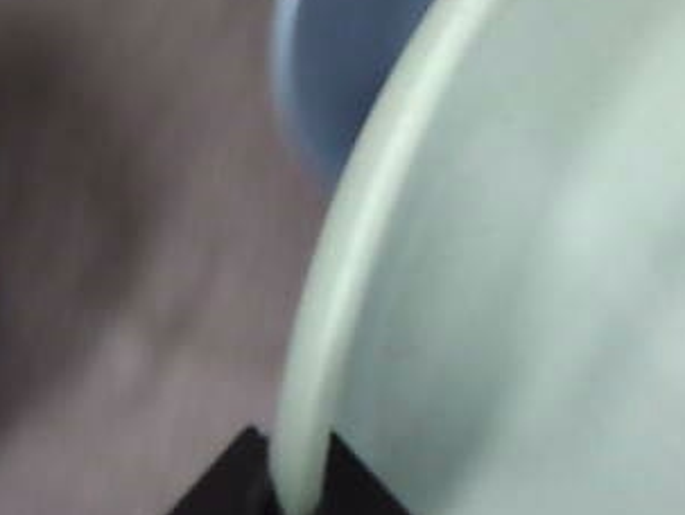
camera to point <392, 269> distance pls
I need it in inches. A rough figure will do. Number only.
5
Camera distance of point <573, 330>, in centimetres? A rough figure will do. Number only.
17
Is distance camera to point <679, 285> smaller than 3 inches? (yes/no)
No.
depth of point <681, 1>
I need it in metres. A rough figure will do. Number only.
0.16
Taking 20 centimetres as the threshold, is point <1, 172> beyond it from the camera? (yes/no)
Yes.
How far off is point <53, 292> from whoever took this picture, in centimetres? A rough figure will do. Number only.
45
